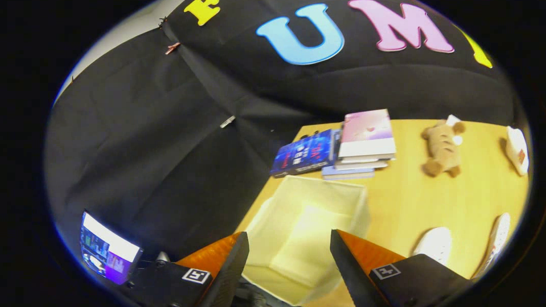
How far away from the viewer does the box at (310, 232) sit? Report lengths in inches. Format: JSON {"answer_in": 16.1}
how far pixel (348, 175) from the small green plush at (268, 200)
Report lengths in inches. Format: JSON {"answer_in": null}
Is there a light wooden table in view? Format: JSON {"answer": true}
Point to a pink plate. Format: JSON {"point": null}
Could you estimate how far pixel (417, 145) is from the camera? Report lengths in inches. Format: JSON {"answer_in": 16.2}
